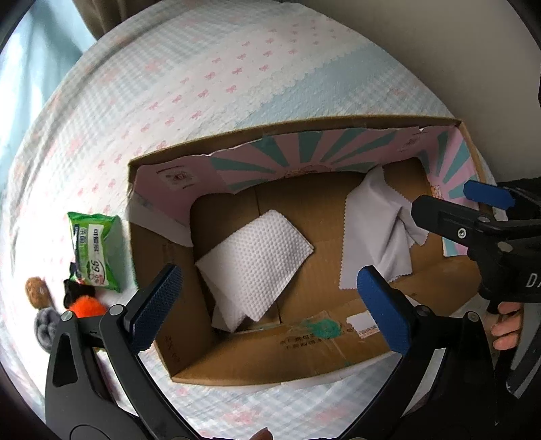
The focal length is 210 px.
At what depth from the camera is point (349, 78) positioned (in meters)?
0.25

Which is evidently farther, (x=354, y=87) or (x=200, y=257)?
(x=354, y=87)

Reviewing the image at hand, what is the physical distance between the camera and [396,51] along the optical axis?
0.33 meters

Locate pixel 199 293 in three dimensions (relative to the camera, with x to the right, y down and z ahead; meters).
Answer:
(-0.068, 0.081, 0.181)

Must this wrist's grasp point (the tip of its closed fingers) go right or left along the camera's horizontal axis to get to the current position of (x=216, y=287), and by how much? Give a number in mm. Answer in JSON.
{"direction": "left", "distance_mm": 50}

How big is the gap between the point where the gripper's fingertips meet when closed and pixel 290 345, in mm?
77

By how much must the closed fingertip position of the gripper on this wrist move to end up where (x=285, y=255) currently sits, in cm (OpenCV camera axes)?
(1.5, 0.8, 6.1)

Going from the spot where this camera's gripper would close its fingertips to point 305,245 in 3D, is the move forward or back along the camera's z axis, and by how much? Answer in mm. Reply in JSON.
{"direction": "forward", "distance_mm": 69}

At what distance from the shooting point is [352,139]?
14.8 centimetres

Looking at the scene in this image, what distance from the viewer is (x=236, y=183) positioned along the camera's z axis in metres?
0.19

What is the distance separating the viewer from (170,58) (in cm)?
26.2

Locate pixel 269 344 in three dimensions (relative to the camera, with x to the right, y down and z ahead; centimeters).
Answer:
(-0.1, 11.5, 15.2)

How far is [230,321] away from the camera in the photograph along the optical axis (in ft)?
0.57

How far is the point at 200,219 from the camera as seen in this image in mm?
204

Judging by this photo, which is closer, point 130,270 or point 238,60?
point 130,270

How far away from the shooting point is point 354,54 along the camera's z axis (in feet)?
0.87

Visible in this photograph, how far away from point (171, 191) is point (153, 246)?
0.165ft

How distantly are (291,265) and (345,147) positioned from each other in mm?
118

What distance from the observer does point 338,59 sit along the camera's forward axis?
0.26m

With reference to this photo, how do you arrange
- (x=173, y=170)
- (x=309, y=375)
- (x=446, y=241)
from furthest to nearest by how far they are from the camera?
(x=446, y=241), (x=173, y=170), (x=309, y=375)

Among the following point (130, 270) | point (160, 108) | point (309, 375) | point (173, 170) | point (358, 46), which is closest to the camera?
point (309, 375)

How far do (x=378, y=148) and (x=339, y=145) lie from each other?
4.2 cm

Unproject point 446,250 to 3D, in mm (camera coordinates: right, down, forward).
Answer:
(212, 49, 181)

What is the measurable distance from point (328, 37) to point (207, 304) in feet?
1.47

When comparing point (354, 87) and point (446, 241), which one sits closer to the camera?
point (446, 241)

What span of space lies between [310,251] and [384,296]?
125 millimetres

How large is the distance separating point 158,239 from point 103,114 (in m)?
0.29
